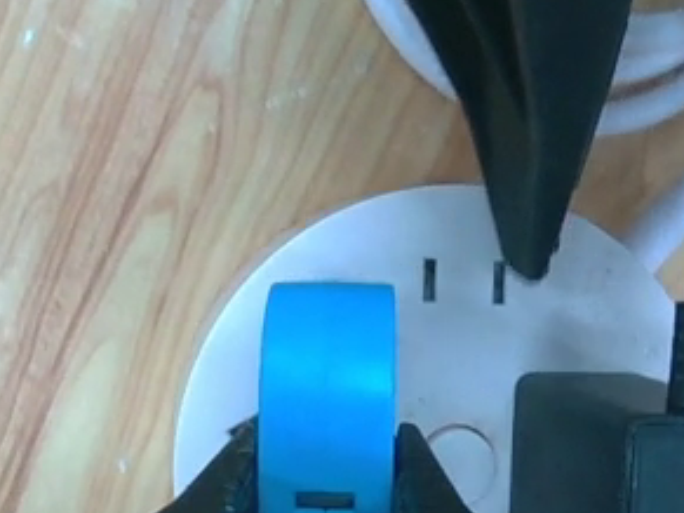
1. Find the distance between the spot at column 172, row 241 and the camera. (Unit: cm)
~20.0 cm
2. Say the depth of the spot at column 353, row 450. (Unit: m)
~0.118 m
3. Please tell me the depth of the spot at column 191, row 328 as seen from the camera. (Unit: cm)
~20.1 cm
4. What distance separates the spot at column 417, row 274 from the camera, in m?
~0.178 m
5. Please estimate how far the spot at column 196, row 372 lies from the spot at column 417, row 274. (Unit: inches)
~1.9 in
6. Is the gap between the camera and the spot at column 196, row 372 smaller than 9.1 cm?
nope
